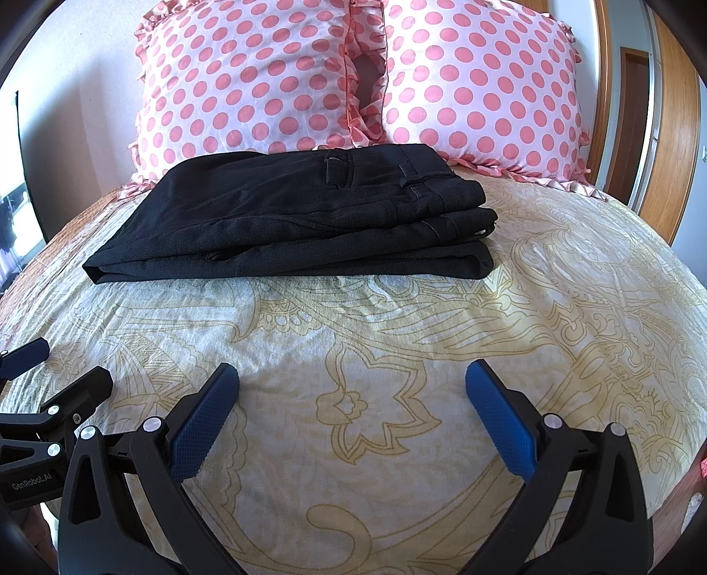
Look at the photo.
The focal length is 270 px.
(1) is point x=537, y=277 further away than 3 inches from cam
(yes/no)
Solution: yes
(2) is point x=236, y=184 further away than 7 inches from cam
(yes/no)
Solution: yes
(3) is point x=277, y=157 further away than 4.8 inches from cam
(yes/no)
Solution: yes
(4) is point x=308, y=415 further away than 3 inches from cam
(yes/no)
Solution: yes
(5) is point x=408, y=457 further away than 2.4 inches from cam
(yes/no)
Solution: yes
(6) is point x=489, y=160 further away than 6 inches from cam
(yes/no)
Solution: yes
